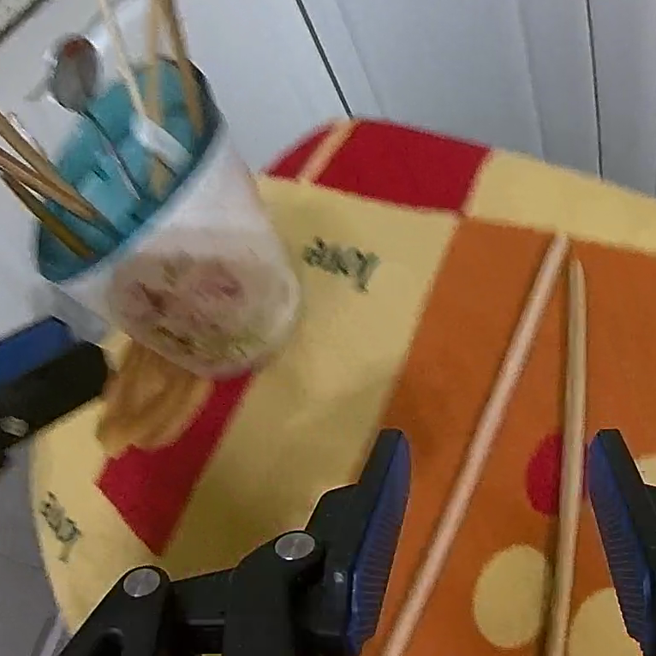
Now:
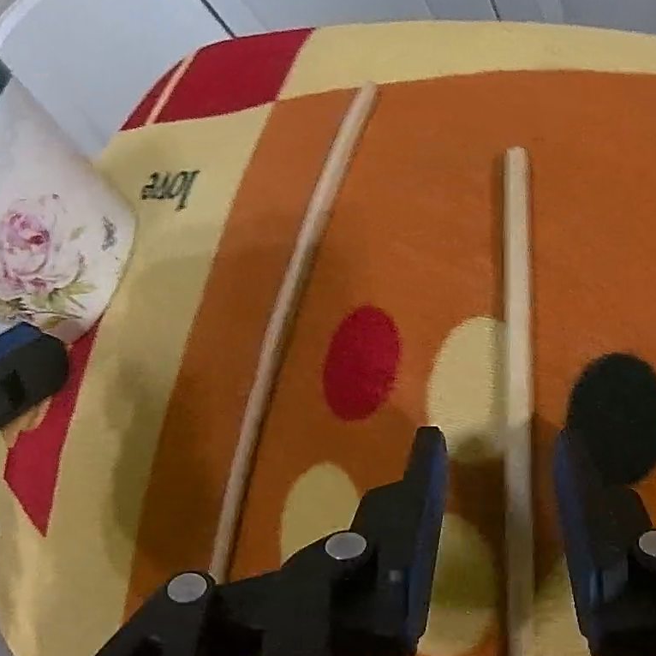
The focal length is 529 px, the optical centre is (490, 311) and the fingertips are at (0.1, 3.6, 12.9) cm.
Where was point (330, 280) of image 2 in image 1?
[533, 402]
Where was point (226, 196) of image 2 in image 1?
[413, 296]
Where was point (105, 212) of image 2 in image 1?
[283, 273]
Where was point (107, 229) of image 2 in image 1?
[284, 291]
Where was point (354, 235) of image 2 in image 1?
[552, 369]
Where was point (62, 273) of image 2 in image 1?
[241, 325]
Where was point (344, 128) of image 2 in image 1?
[543, 273]
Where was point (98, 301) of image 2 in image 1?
[259, 352]
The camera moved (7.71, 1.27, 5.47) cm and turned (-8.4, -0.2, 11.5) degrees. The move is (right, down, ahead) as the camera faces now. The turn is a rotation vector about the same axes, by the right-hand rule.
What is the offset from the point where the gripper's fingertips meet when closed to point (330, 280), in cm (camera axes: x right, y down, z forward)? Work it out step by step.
Match in image 1: (533, 402)
Lens distortion: small
Without the rotation = (533, 402) rotated by (8.4, 0.2, -11.5) degrees = (544, 314)
Disparity in x = 544 − 330 = 214 px
Pixels from centre = 544 − 490 = 54 px
Depth = (focal length × move right − pixels from centre × move ahead) / disparity = (529 × 7.71 − 54 × 5.47) / 214 = (4078.59 − 295.38) / 214 = 3783.21 / 214 = 17.7 cm
Right of the camera ≈ -5.6 cm
Down from the camera ≈ -1.1 cm
From the fingertips = (right, down, depth) − fingertips = (-5.6, -1.1, 17.7) − (0.1, 3.6, 12.9) = (-5.7, -4.7, 4.8) cm
Between the fingers? no
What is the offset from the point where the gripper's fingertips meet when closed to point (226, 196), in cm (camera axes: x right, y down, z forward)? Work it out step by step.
Match in image 1: (413, 296)
Lens distortion: too large to triangulate
Depth by eye ≈ 21.7 cm
Right of the camera ≈ -12.1 cm
Down from the camera ≈ -5.3 cm
From the fingertips = (right, down, depth) − fingertips = (-12.1, -5.3, 21.7) − (0.1, 3.6, 12.9) = (-12.2, -8.9, 8.8) cm
Between the fingers? no
